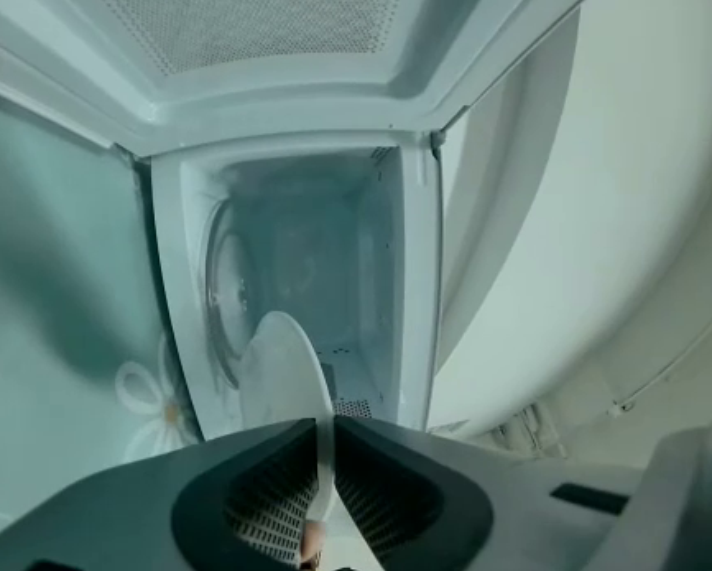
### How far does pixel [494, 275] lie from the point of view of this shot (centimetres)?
77.9cm

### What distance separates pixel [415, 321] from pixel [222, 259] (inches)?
7.9in

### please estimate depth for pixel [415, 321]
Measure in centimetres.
21.3cm

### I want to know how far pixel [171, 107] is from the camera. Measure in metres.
0.107m

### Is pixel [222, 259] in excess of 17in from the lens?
no

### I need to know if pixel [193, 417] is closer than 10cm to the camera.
no

